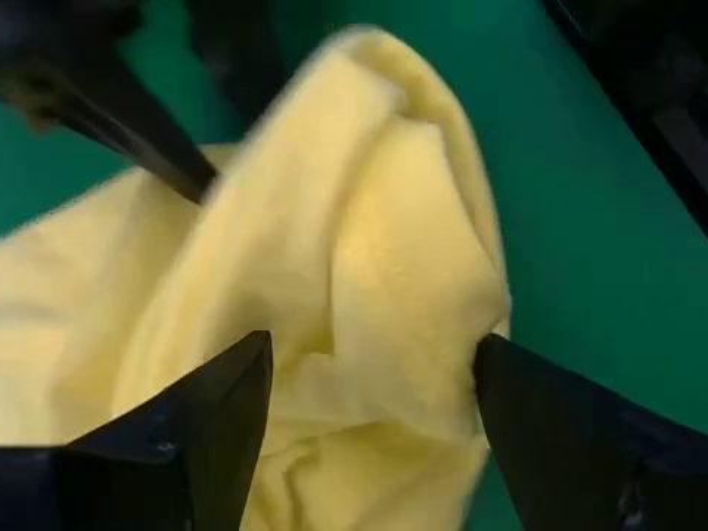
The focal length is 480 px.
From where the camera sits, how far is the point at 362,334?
0.373 ft

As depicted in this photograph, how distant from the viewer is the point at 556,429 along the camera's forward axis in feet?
0.24

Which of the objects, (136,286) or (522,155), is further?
(136,286)

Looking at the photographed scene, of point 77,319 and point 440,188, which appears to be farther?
point 77,319

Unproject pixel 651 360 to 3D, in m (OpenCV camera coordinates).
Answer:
(0.073, 0.024, 0.123)

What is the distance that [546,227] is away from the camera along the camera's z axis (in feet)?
0.46

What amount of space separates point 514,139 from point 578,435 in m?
0.10

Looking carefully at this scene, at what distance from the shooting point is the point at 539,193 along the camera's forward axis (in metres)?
0.14

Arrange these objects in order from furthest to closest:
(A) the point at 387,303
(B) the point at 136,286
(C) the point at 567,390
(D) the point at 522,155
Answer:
1. (B) the point at 136,286
2. (D) the point at 522,155
3. (A) the point at 387,303
4. (C) the point at 567,390

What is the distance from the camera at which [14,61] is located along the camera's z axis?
4.69 inches

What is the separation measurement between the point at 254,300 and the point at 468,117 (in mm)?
92

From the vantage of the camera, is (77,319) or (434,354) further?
(77,319)

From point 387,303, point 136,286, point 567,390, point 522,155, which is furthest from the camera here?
point 136,286

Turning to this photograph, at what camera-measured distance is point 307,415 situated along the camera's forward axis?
12.5cm

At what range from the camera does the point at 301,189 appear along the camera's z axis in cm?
11.6

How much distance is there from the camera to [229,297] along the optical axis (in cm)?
11.8

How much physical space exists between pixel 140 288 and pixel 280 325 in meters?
0.09

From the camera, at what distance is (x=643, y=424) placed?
0.221ft

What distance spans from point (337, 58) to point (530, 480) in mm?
100

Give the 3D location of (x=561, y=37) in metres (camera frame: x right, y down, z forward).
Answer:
(0.063, -0.070, 0.152)

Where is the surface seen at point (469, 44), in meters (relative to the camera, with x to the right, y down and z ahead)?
(0.038, -0.074, 0.163)

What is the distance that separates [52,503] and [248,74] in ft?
0.51
